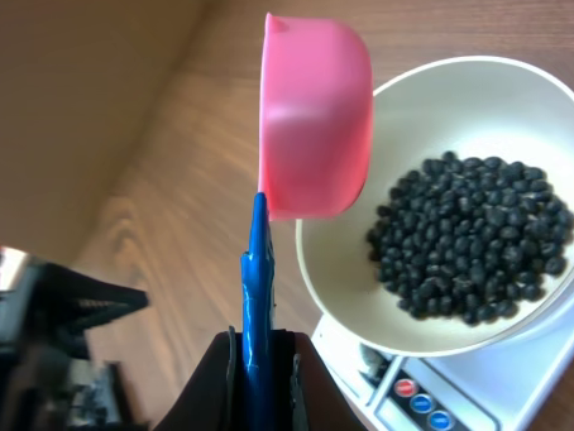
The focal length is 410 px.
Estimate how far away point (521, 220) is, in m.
0.226
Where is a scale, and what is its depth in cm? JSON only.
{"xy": [478, 391], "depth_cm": 23.8}
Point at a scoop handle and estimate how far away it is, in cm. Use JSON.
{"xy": [253, 354], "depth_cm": 7.6}
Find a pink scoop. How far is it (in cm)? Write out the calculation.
Pixel: (315, 125)
Endpoints: (312, 216), (319, 19)
Size in the image = √((319 − 312)² + (216 − 19)²) = 197 px
Physical size ≈ 6.5 cm
Distance = focal length × physical size / size in the image = 410 × 6.5 / 197 = 13.5 cm
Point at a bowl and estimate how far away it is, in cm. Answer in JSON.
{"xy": [478, 106], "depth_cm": 24.7}
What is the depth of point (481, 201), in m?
0.250
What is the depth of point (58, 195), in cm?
88.5
